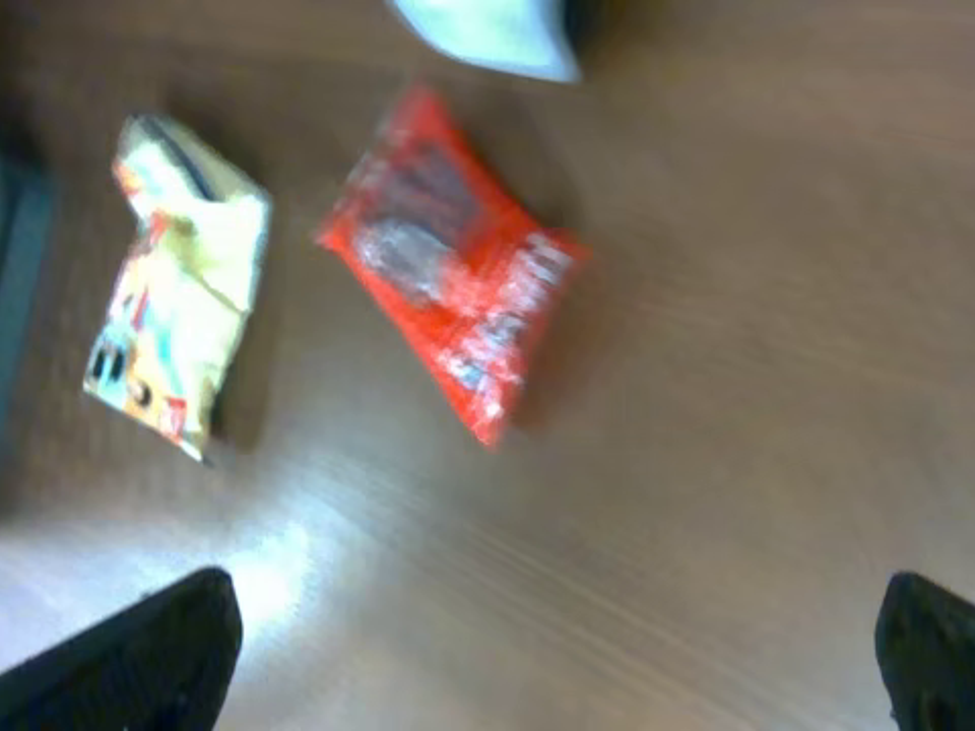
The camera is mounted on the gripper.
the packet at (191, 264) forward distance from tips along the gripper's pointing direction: 33.2 cm.
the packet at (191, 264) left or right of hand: Left.
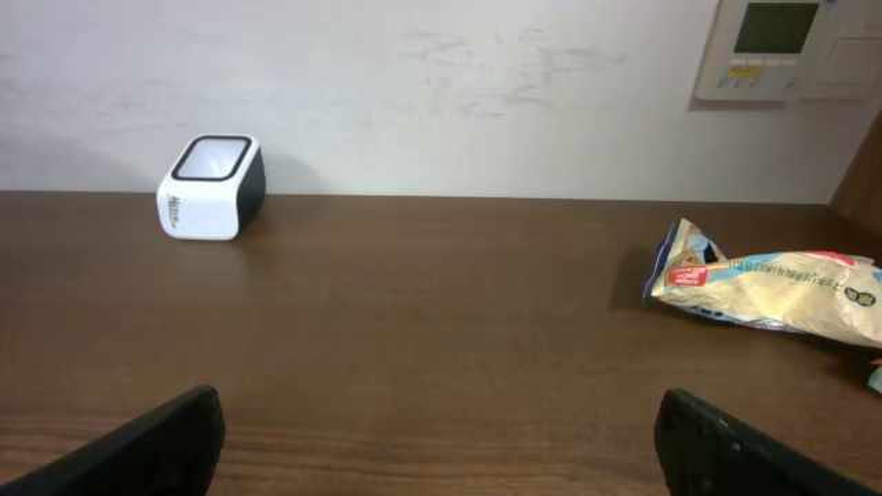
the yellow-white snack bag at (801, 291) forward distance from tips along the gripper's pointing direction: 23.6 cm.
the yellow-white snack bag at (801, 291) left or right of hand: Right.
